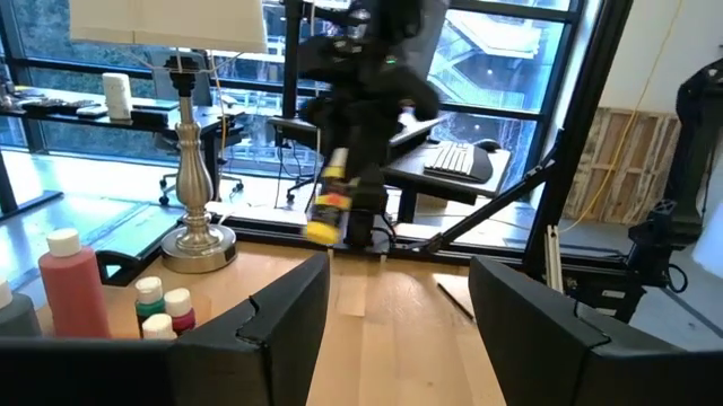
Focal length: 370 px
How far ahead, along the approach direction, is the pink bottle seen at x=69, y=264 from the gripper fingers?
24.9 centimeters

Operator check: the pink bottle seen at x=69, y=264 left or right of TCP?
left

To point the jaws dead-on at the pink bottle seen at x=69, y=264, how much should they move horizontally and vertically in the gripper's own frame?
left by 33.1 centimeters / down by 13.7 centimeters

